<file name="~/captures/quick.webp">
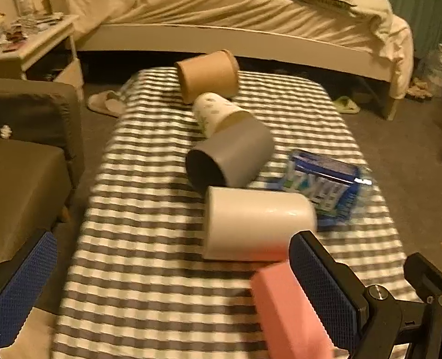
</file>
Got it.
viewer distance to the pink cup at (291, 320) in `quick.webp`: 203 millimeters
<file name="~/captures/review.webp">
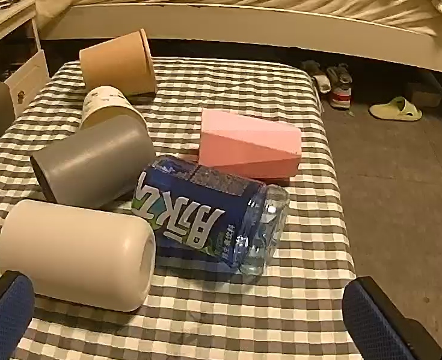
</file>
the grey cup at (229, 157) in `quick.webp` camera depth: 303 millimeters
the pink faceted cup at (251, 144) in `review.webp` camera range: 335 millimeters
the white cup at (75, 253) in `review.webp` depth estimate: 225 millimeters
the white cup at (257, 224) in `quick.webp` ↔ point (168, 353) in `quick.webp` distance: 142 millimeters
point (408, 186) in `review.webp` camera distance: 1127 millimeters
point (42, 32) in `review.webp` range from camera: 1299 millimeters
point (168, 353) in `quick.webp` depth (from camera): 215 millimeters
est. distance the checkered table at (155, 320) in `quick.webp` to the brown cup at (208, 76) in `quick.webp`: 354 millimeters
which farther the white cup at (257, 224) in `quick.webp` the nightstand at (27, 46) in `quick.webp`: the nightstand
